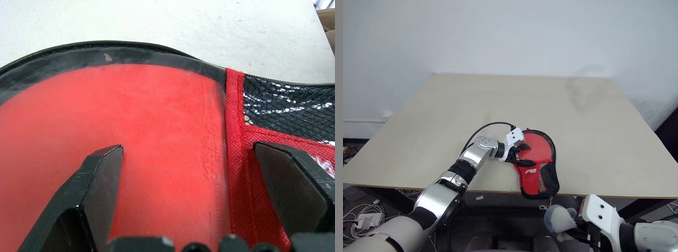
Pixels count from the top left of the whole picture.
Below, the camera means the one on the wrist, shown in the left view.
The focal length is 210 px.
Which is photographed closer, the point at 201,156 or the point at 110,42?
the point at 201,156

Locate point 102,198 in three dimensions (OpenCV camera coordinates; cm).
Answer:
(-2.4, 2.5, 7.4)

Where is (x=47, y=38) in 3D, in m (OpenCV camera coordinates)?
(-0.096, -0.071, 0.161)

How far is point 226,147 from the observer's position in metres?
0.108

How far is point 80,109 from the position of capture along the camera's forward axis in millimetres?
117

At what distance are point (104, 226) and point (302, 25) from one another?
0.239 meters

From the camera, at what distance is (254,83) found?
0.415 feet

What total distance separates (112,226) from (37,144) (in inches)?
2.24

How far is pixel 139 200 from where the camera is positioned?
9.6 cm

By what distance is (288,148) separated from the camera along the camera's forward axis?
3.20 inches

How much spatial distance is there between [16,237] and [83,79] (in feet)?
0.285

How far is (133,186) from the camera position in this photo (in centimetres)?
9.9

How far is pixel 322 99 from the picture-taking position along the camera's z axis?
0.413 feet

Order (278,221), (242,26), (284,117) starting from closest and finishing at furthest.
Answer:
(278,221) → (284,117) → (242,26)

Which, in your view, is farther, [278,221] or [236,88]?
[236,88]

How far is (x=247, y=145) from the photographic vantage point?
107 mm

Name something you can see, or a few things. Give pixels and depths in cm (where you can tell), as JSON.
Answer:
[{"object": "table tennis paddle", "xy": [130, 121], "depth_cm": 11.6}, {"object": "mesh", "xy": [288, 99]}]

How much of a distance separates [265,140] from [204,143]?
1.31 inches
